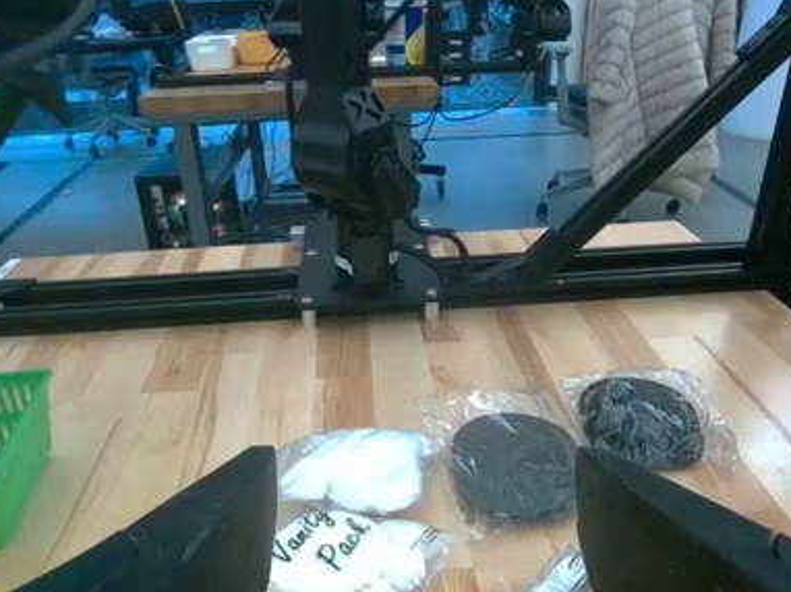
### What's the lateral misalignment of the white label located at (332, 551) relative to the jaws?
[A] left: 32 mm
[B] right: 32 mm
[A] left: 32 mm

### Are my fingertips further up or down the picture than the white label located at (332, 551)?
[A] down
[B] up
[B] up

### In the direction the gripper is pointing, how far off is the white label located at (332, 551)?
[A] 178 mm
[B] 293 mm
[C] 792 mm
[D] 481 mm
[A] 178 mm

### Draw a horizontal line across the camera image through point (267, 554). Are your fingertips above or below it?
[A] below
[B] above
[B] above

